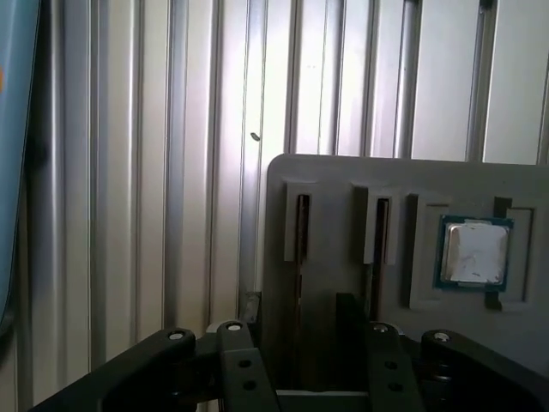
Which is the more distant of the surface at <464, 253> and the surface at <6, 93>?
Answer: The surface at <464, 253>.
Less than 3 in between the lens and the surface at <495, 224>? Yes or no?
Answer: No.
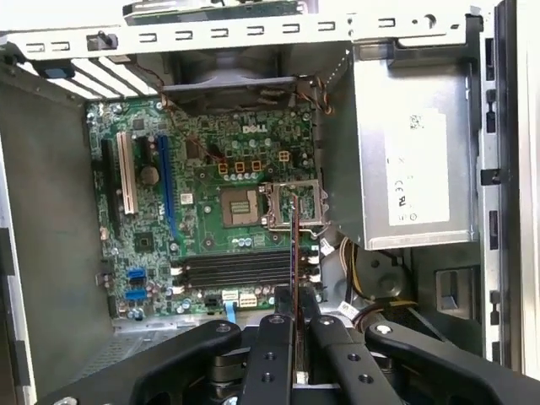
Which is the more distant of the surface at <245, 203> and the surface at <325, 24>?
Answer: The surface at <245, 203>.
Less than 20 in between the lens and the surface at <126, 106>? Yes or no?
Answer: Yes.
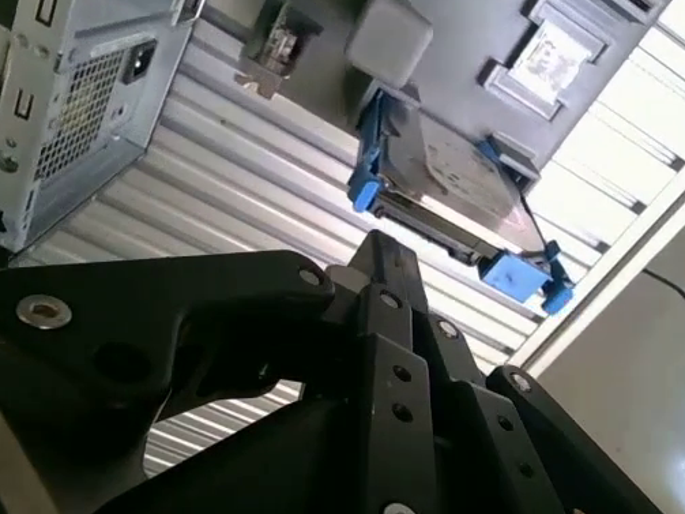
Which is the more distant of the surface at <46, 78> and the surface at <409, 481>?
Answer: The surface at <46, 78>.
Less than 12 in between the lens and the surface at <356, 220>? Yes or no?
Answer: No.
